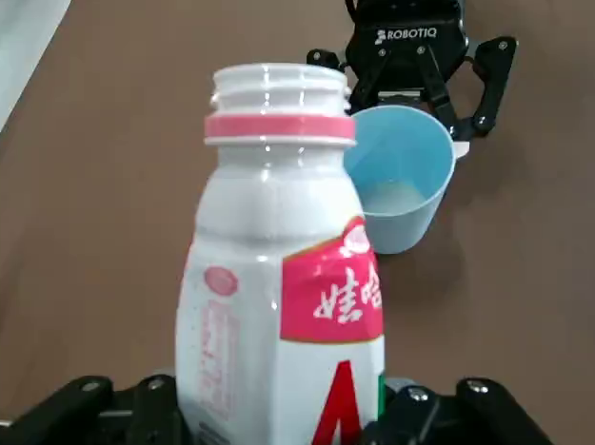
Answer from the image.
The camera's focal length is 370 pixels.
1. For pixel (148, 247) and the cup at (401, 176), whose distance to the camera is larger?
pixel (148, 247)
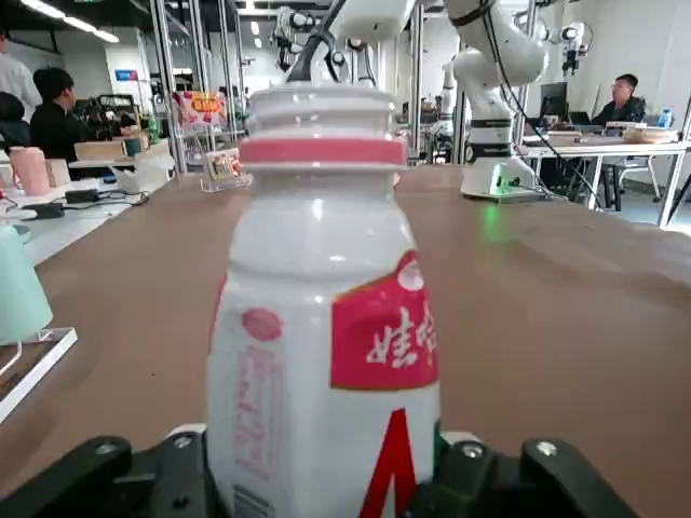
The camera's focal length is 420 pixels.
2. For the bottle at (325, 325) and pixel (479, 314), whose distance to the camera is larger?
pixel (479, 314)
